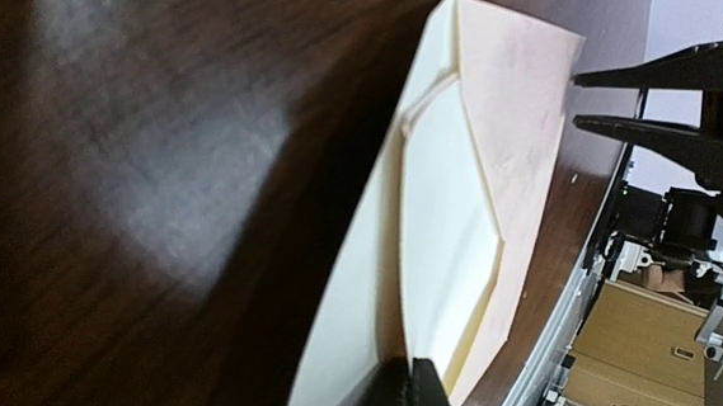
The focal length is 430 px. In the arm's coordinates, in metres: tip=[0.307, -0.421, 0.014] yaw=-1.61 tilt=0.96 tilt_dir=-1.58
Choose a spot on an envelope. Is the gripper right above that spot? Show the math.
Envelope: at (427, 278)
Where the gripper would land: (382, 360)
Error right in the picture ~ 0.016 m
Error up in the picture ~ 0.018 m
Picture right, in the arm's axes = (cos(yaw), sin(yaw)) = (cos(-1.61), sin(-1.61)) = (-0.039, -0.999)
Picture up, in the arm's axes = (-sin(yaw), cos(yaw)) = (0.999, -0.039)
Move = error right * picture right + error up * picture up = 0.016 * (-0.039, -0.999) + 0.018 * (0.999, -0.039) = (0.017, -0.017) m
Target = tip + move = (0.307, -0.421) + (0.017, -0.017) = (0.324, -0.438) m
Distance to move = sqrt(0.017**2 + (-0.017)**2) = 0.024 m
Lined up (within 0.02 m)? 0.024 >= 0.02, so no
